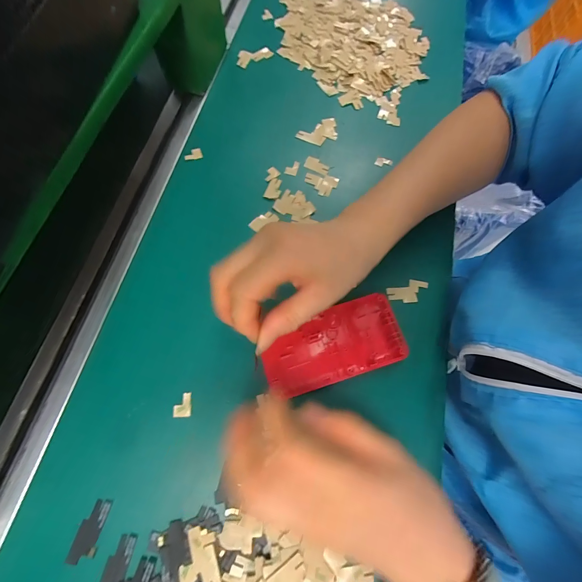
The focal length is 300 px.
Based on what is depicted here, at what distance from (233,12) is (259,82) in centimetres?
16.3

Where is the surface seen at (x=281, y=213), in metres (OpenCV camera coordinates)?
(-0.010, -0.081, 0.314)

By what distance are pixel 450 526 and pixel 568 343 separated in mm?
130

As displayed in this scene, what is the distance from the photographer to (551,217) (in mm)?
216

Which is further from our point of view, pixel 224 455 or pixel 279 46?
pixel 279 46

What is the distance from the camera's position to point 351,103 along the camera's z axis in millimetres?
369

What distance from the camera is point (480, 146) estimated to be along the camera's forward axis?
263 millimetres

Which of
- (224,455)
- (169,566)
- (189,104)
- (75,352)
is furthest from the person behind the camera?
(189,104)

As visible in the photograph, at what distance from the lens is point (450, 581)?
0.156 m

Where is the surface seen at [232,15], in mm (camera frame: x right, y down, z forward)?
(-86, -403, 443)

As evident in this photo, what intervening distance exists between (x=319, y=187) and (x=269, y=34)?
251mm

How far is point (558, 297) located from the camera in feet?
0.686

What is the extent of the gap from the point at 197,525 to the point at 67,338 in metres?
0.183

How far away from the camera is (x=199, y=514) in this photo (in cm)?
22.3

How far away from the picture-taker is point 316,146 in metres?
0.346

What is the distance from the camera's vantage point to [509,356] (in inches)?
7.55

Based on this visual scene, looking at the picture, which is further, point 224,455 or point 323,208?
point 323,208

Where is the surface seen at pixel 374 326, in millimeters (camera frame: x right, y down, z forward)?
(76, 32, 273)

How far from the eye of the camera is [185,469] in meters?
0.257

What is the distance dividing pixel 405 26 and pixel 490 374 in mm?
478

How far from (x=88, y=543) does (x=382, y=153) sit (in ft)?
1.431

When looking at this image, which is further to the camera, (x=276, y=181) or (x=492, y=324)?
(x=276, y=181)

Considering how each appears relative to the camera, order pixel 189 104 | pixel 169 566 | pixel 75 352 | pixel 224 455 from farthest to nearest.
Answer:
pixel 189 104 → pixel 75 352 → pixel 169 566 → pixel 224 455
